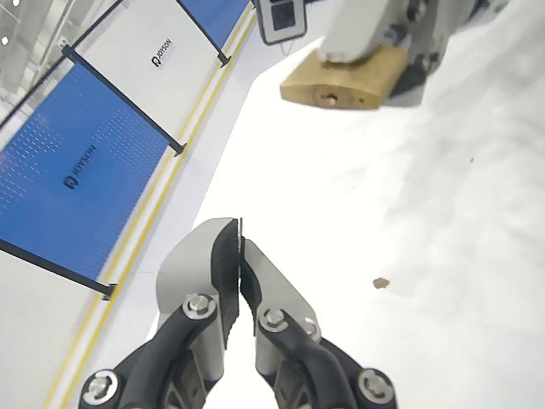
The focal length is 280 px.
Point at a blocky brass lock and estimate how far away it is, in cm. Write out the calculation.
Position in the image: (341, 86)
Edge pixels: (285, 78), (397, 78)
Size in pixels = 397 − 285 = 112 px
Physical size ≈ 4.4 cm
Depth = focal length × physical size / size in pixels = 280 × 4.4 / 112 = 11.0 cm
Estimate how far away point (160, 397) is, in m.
0.065
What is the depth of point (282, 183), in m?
0.425
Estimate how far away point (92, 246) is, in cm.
204.7
